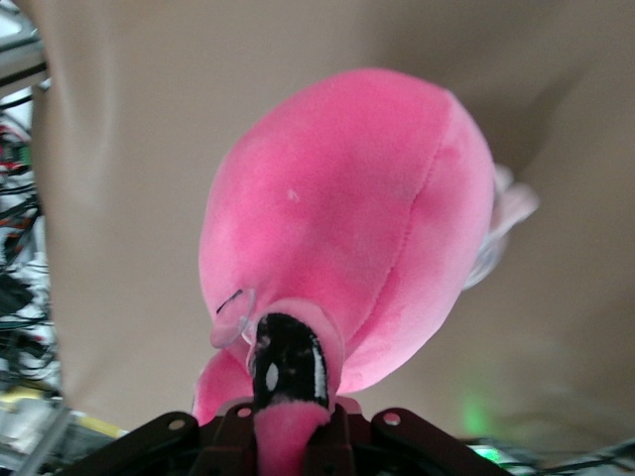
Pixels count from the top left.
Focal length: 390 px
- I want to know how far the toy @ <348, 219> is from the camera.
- about 13.9 cm
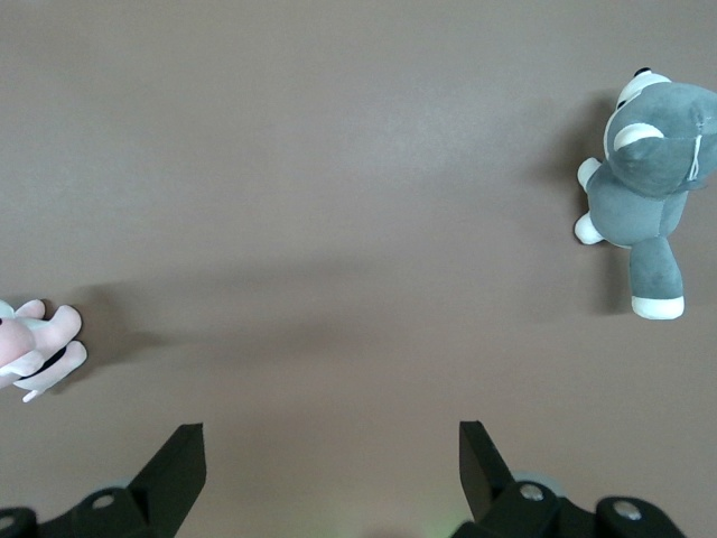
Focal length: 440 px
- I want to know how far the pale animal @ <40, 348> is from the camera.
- about 54.8 cm
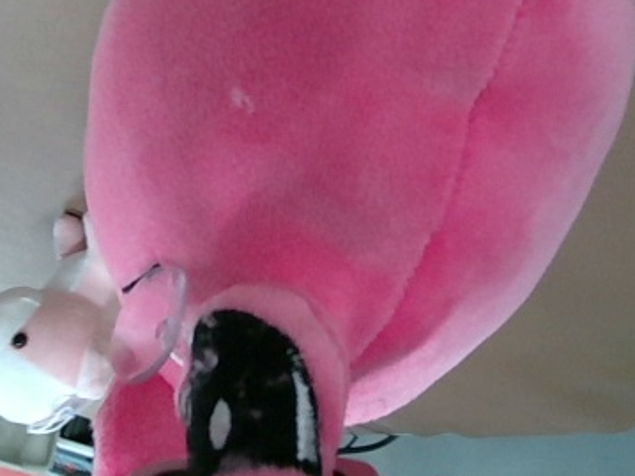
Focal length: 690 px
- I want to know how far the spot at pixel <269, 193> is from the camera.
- about 13.7 cm
